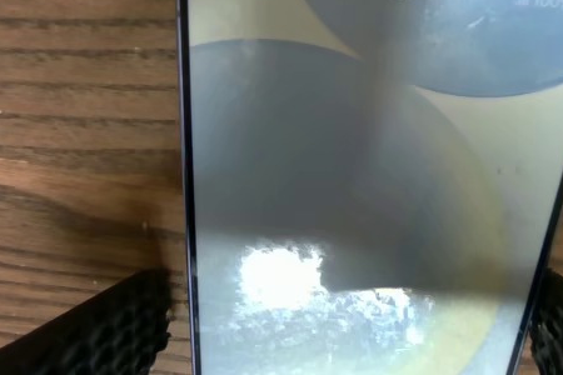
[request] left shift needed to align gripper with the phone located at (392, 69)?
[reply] Nope
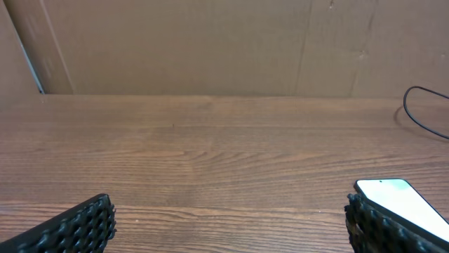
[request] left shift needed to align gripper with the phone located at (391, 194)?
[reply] Nope
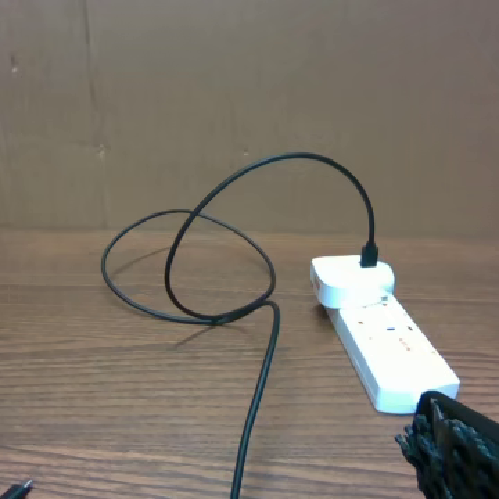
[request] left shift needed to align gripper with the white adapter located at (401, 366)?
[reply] Nope
